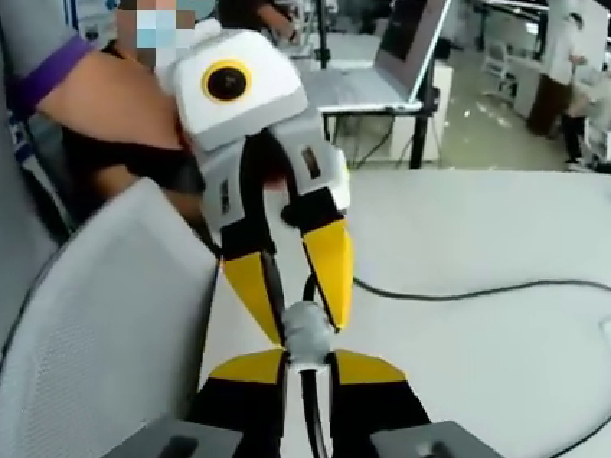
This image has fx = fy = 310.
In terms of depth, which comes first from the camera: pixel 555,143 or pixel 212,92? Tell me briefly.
Pixel 212,92, I think.
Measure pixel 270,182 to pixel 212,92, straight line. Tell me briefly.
roughly 77 mm
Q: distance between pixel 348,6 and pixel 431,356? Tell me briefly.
Just about 5224 mm.
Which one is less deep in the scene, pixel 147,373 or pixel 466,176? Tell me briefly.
pixel 147,373
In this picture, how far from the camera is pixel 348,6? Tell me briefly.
3946 mm.
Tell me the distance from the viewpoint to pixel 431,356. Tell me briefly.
Estimated at 314 mm.
